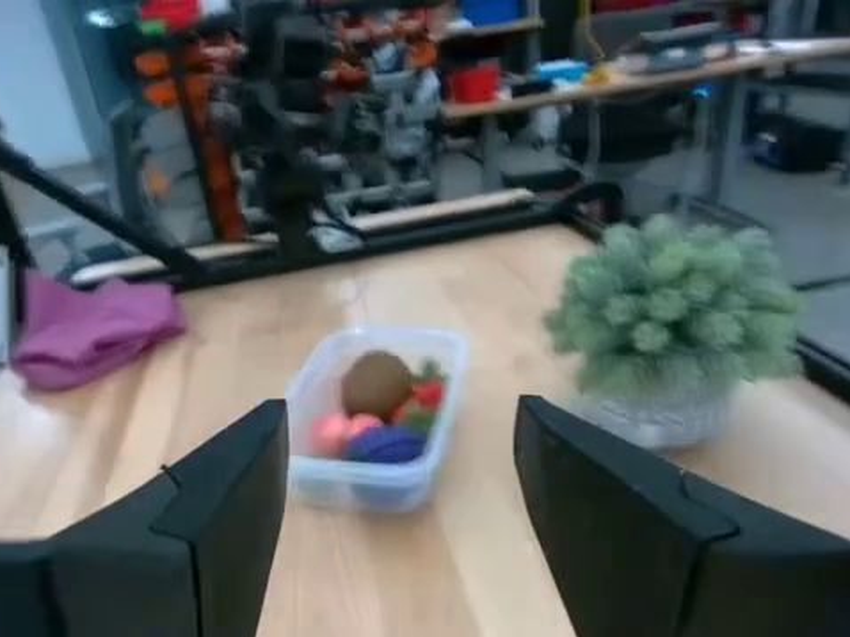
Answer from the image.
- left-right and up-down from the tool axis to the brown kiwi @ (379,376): 1.6 centimetres to the right; 13.6 centimetres down
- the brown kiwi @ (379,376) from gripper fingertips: 33.1 centimetres
